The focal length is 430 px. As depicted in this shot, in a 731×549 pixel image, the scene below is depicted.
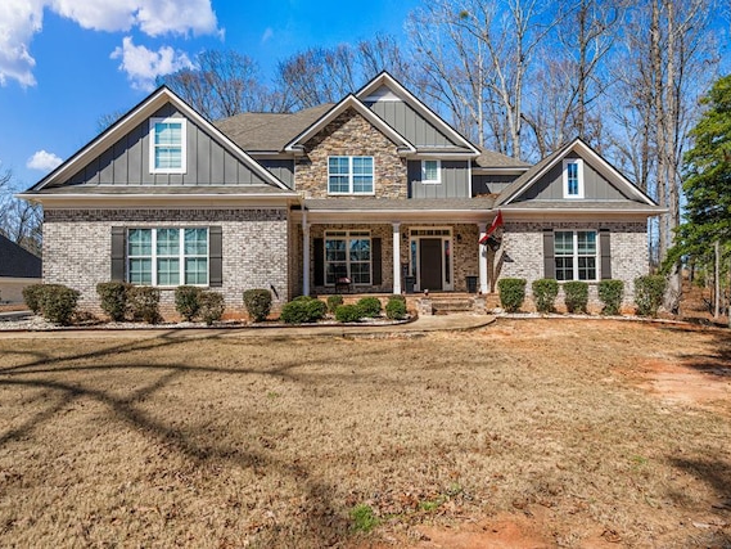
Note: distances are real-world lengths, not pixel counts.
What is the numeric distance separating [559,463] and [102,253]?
41.7ft

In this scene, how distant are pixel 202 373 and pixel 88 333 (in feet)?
16.9

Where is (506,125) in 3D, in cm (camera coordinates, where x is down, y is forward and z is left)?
(-975, 2799, -925)

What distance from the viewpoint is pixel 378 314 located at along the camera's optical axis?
11433mm

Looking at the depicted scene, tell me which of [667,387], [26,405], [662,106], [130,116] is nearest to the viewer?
[26,405]

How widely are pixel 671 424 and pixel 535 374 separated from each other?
2.15m

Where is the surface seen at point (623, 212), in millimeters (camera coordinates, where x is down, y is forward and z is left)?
(-2014, 13906, -8436)

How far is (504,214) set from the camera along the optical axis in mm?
14058

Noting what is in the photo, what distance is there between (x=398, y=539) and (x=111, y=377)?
5.19 metres

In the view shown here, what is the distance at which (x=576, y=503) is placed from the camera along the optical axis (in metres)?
2.99

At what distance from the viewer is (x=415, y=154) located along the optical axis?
16.0 metres

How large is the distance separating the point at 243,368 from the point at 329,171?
10.4m

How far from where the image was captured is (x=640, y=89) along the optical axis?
798 inches

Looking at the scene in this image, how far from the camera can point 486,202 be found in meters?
15.2

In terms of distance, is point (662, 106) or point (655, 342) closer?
point (655, 342)

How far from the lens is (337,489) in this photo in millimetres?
3152

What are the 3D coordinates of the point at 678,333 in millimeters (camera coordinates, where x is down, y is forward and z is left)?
(1493, 10743, -7927)

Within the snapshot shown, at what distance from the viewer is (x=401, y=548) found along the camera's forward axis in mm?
2507

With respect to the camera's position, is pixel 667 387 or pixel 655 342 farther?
pixel 655 342

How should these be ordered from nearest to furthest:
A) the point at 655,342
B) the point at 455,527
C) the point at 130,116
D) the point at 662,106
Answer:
the point at 455,527
the point at 655,342
the point at 130,116
the point at 662,106

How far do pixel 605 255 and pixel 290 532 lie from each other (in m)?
14.4

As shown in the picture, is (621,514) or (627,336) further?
(627,336)

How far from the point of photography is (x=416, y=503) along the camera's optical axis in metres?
2.98
